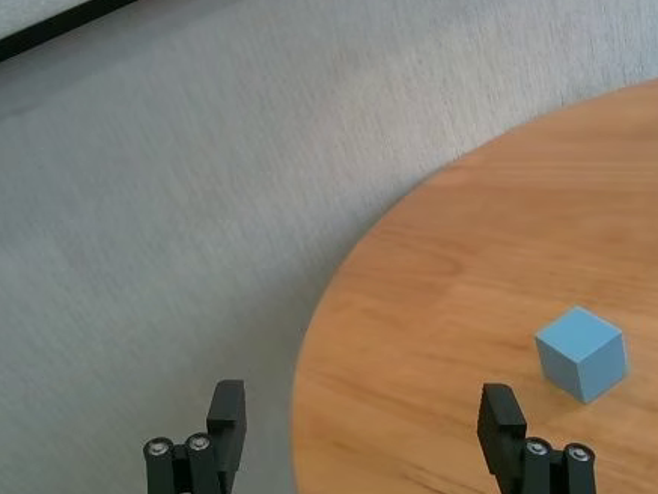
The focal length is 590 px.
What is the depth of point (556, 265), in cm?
38.9
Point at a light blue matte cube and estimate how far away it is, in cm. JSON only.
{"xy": [581, 350], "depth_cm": 28.4}
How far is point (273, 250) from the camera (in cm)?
53.8
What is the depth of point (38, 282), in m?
0.474
